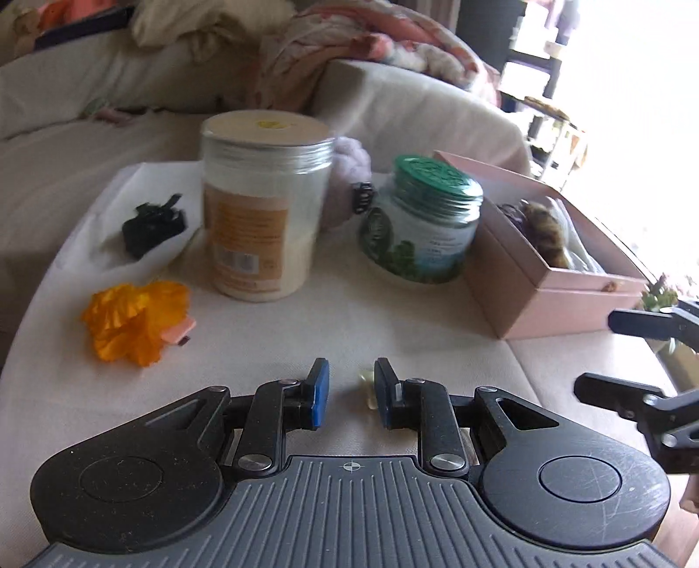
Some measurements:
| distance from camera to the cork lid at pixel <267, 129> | 151 mm |
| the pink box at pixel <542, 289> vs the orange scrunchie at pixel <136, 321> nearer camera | the orange scrunchie |
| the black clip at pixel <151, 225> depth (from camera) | 204 mm |
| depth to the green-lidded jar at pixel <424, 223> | 201 mm |
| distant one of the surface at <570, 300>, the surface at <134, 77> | the surface at <134, 77> |
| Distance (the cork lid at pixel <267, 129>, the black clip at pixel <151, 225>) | 121 mm |
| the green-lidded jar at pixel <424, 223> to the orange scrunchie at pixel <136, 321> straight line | 176 mm |
